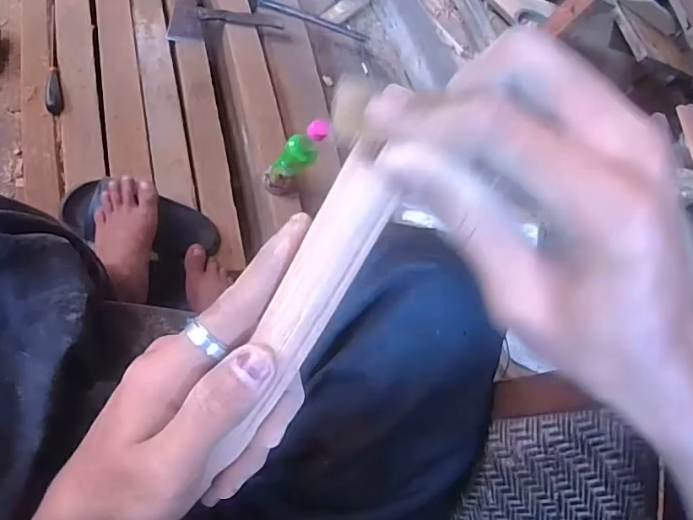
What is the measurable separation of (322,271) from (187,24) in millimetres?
995

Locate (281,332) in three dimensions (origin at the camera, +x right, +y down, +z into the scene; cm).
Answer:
(-2.5, 2.8, 20.0)

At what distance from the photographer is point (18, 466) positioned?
232 mm

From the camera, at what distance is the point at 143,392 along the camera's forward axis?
7.54 inches

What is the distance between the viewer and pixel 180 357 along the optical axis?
0.196 metres

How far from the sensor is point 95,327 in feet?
0.869

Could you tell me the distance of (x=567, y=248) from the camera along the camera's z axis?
0.477ft

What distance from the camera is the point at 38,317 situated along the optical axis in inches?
9.62

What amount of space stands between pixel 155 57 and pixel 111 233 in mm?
480

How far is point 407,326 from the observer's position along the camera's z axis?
13.43 inches

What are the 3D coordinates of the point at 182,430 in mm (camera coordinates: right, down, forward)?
(-61, 65, 182)

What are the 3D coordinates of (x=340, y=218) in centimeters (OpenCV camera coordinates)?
(-0.2, -1.5, 19.2)

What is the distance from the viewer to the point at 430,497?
335mm

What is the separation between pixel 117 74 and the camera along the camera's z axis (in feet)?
3.014
